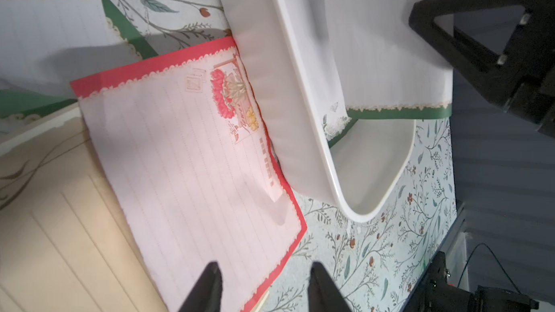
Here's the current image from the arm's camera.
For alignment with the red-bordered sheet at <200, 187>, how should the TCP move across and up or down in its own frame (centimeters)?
Shift 3.8 cm to the left and 2.0 cm down.
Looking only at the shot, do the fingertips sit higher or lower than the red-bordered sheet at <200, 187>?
The fingertips are lower in the shot.
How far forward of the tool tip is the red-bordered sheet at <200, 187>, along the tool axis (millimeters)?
Approx. 69 mm.
